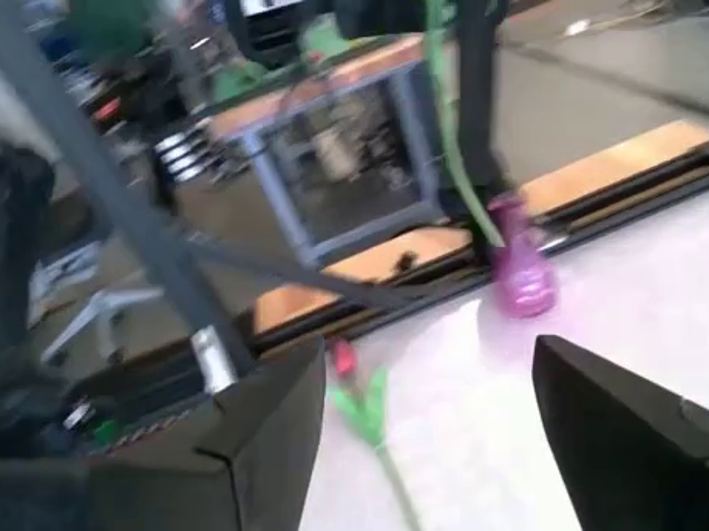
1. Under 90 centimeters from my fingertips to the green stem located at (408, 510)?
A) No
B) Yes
B
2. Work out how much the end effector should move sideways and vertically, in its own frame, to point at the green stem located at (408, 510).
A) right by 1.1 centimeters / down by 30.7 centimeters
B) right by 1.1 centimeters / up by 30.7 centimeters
A
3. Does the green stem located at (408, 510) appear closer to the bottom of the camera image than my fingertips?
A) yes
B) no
A
